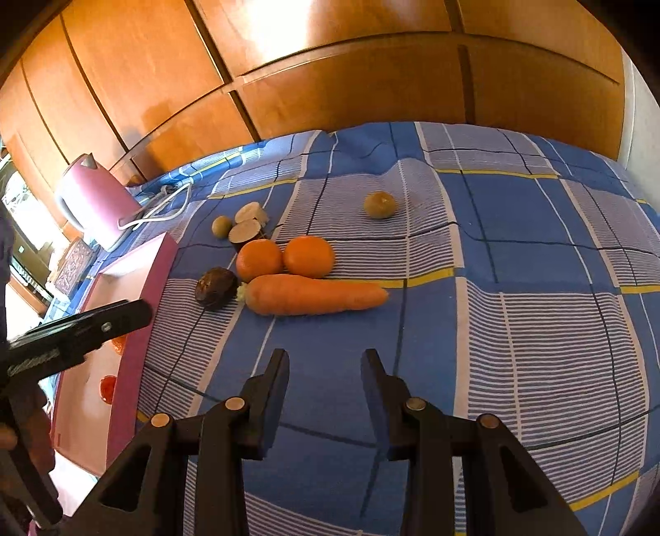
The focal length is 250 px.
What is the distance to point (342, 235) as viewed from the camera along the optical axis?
226 millimetres

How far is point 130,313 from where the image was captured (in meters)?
0.125

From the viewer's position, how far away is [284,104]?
0.354 m

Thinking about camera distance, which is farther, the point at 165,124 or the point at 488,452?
the point at 165,124

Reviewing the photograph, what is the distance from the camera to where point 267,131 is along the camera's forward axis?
40.5 cm

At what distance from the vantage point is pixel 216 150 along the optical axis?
1.467 feet

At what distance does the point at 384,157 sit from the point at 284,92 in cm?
23.9

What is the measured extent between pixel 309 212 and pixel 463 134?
0.244m

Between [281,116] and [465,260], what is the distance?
40.3 cm

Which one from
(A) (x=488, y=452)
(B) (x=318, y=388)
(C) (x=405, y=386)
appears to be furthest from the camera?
(B) (x=318, y=388)

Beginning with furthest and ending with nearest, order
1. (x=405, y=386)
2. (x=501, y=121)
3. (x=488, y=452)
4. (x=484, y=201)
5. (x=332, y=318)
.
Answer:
1. (x=501, y=121)
2. (x=484, y=201)
3. (x=332, y=318)
4. (x=405, y=386)
5. (x=488, y=452)

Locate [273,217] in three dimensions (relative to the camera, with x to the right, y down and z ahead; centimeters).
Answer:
(-5.9, -8.1, 27.9)

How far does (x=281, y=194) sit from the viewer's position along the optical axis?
29.9 cm

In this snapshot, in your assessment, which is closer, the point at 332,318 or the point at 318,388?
the point at 318,388

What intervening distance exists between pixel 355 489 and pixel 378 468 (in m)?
0.017

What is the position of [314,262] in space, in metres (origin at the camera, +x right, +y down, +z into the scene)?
(-0.007, -0.018, 0.186)

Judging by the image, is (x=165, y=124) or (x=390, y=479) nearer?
(x=390, y=479)

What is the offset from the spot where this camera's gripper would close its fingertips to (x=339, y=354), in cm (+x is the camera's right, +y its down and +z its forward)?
(0.8, 0.6, 2.8)

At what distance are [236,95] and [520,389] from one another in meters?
0.553

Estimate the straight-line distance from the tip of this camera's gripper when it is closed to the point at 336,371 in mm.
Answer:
26

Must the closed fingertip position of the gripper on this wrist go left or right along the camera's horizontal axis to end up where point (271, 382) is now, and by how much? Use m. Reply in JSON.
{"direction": "left", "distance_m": 0.021}

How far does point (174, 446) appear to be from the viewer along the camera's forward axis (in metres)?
0.057

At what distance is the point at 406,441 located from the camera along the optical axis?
0.204 feet

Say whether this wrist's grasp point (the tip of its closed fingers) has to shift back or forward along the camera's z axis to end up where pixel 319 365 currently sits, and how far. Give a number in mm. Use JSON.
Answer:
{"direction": "forward", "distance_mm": 26}

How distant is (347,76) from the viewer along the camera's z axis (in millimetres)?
296

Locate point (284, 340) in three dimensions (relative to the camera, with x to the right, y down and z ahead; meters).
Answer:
(-0.028, 0.037, 0.175)

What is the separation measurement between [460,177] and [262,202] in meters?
0.241
